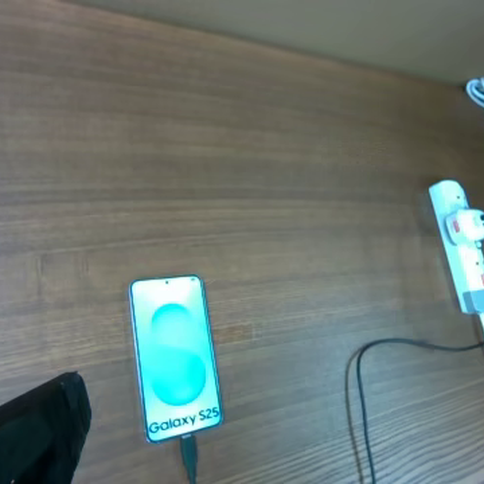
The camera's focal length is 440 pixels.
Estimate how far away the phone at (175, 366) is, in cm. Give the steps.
Real size ≈ 14.3 cm
Endpoints: (163, 279), (185, 433)
Size in pixels = √((185 − 163)² + (433 − 279)²) = 156 px
Depth = focal length × real size / size in pixels = 440 × 14.3 / 156 = 40.3 cm
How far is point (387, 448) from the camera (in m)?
0.50
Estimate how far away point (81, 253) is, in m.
0.40
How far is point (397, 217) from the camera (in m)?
0.63
